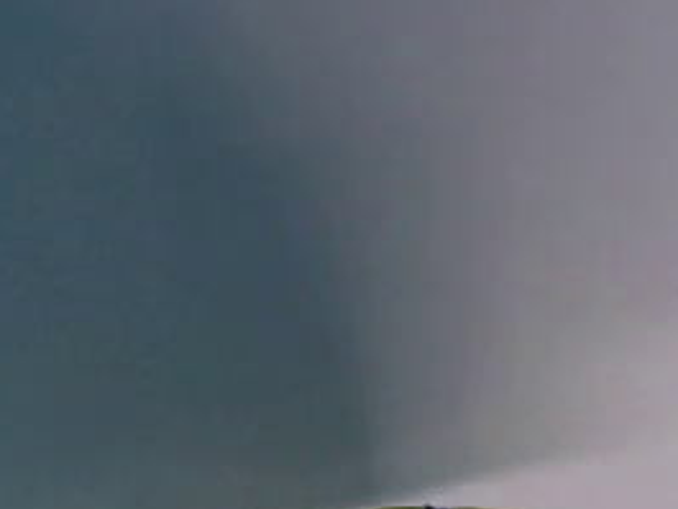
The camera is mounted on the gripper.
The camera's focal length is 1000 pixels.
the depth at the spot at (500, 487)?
approximately 10.5 cm

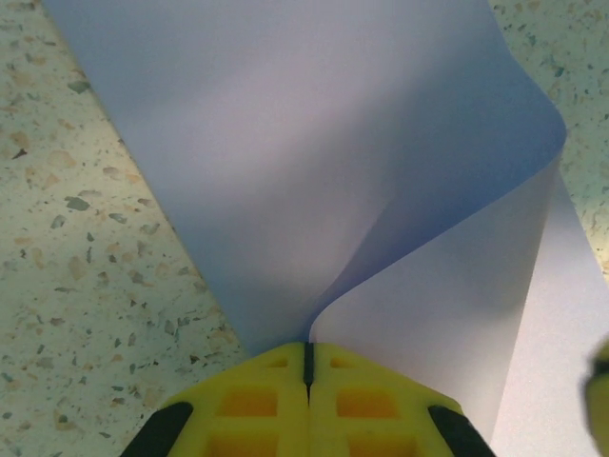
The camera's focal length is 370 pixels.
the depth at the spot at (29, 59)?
approximately 8.1 cm

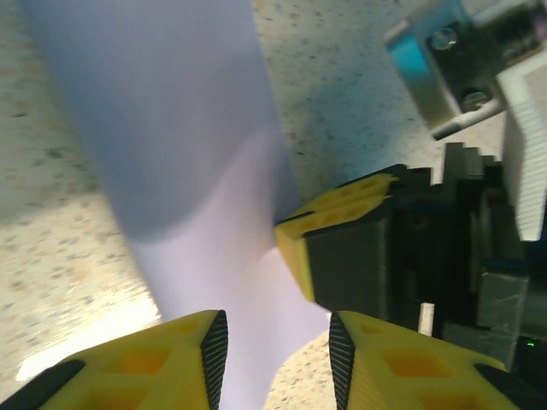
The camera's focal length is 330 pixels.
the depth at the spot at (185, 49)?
approximately 13.7 cm

